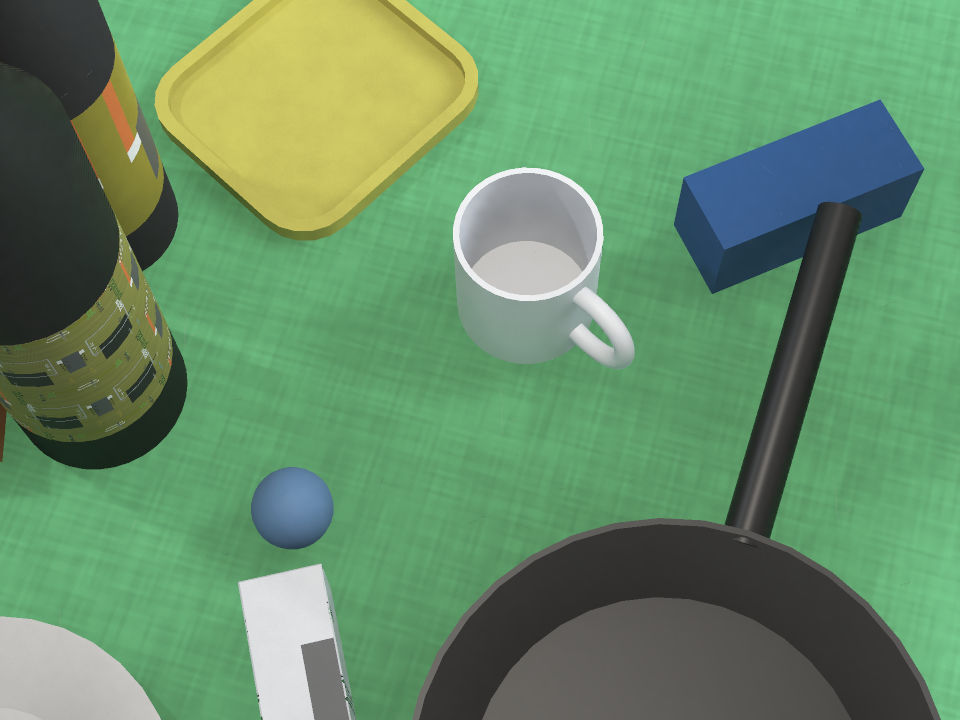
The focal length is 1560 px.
Query: Measure how far the tray located at (316,105) and the mug located at (534,256) are from each other.
1: 0.153 m
2: 0.334 m
Result: 1: 0.153 m
Query: Work out how far the block located at (786,190) is from the camera's viewpoint.
1: 0.789 m
2: 3.010 m
3: 5.881 m
4: 1.541 m
Result: 1: 0.789 m
Query: From the ball located at (292,508), how far is the block located at (786,190)?
1: 1.071 m
2: 0.451 m
3: 0.293 m
4: 0.695 m
Result: 3: 0.293 m
